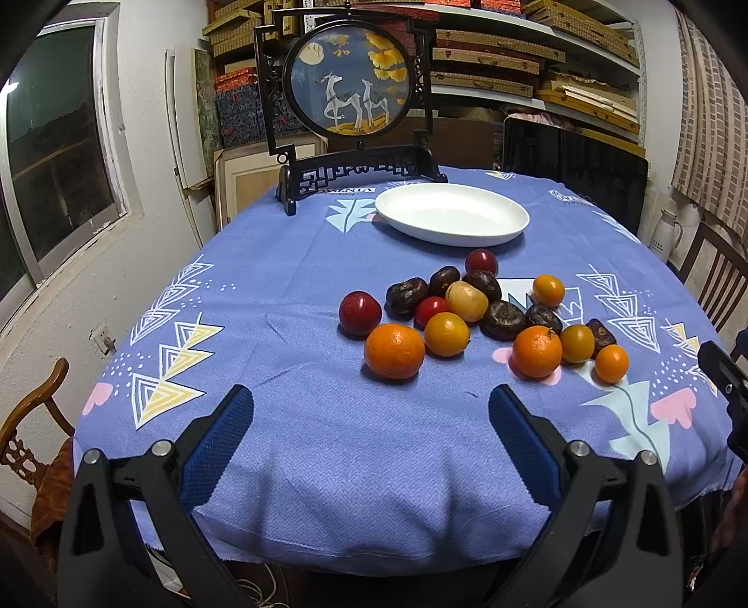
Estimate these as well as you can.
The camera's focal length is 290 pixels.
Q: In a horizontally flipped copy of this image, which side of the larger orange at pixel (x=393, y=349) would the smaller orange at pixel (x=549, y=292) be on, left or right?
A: left
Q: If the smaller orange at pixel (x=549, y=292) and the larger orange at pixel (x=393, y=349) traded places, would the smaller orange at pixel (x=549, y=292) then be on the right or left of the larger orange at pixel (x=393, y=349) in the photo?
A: left
